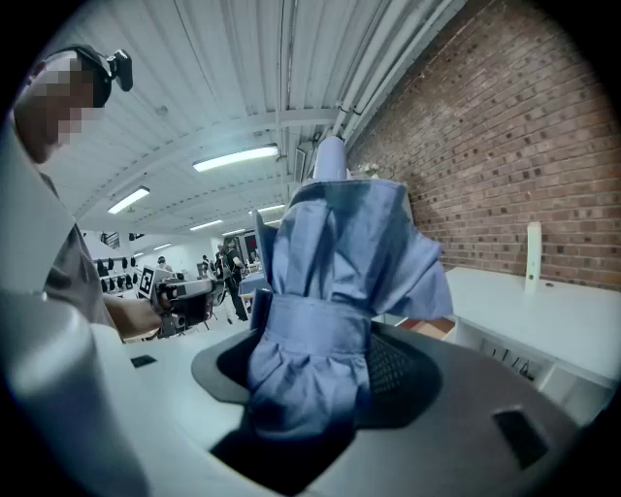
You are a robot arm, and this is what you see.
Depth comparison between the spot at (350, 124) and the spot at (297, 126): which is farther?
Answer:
Of the pair the spot at (350, 124) and the spot at (297, 126), the one farther out is the spot at (297, 126).
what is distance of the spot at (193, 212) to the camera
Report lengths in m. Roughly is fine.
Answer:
From the viewpoint of this photo, the spot at (193, 212) is 3.4 meters away.
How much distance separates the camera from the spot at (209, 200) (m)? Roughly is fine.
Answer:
The distance from the camera to the spot at (209, 200) is 3.1 meters.
